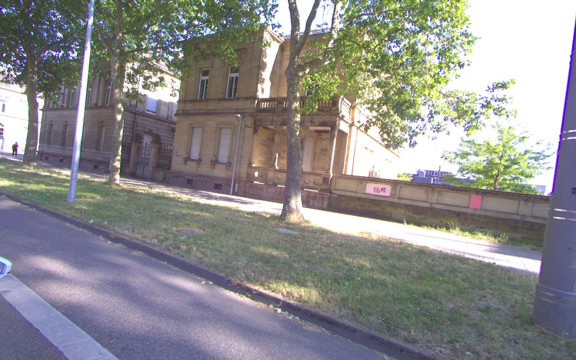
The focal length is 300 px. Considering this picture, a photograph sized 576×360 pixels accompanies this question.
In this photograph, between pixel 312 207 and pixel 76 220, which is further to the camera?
pixel 312 207

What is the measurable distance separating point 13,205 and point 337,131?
40.1ft

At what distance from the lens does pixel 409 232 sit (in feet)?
32.9

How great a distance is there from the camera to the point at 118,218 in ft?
23.3

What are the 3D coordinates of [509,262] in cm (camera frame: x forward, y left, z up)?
(703, -523, -171)

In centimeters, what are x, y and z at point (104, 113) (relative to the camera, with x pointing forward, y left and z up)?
(2563, 1601, 617)

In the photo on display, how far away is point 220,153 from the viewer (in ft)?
60.6

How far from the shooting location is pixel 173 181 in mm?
20475

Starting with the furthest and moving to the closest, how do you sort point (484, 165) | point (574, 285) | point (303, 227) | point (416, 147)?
point (484, 165), point (416, 147), point (303, 227), point (574, 285)

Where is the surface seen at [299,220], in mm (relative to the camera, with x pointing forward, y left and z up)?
(8924, -310, -940)

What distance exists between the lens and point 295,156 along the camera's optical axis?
906 centimetres

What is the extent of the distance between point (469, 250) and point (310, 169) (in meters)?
10.1

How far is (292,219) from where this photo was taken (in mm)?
8883

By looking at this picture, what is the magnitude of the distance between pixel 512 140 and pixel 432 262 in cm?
1595

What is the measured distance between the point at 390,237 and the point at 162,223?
20.4 feet

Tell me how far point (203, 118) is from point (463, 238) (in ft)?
52.0

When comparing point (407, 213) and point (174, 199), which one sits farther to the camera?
point (407, 213)

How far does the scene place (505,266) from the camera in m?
6.65

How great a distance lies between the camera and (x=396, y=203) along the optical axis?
12932mm

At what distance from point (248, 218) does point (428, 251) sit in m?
5.09

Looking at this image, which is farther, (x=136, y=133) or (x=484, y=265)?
(x=136, y=133)

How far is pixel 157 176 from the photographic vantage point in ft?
70.9

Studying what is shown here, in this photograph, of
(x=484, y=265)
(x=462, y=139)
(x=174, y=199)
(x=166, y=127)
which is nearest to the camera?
(x=484, y=265)
